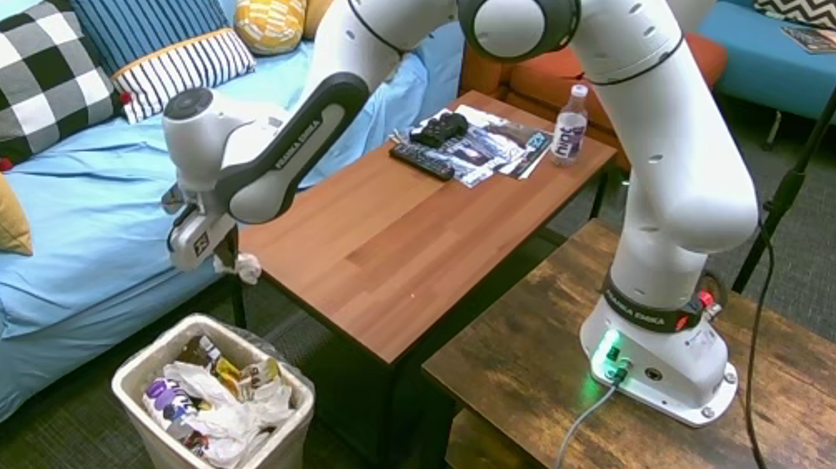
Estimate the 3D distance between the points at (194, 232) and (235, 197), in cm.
15.5
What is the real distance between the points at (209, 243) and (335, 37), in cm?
39.9
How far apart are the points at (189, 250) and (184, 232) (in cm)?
2.9
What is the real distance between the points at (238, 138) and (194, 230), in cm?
16.8
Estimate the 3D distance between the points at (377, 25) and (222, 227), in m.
0.43
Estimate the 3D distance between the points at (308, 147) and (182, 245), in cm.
27.2
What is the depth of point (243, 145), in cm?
85.4
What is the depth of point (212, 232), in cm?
99.1
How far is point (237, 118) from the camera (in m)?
0.88
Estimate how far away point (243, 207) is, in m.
0.83
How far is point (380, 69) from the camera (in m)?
0.78
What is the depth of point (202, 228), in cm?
96.3
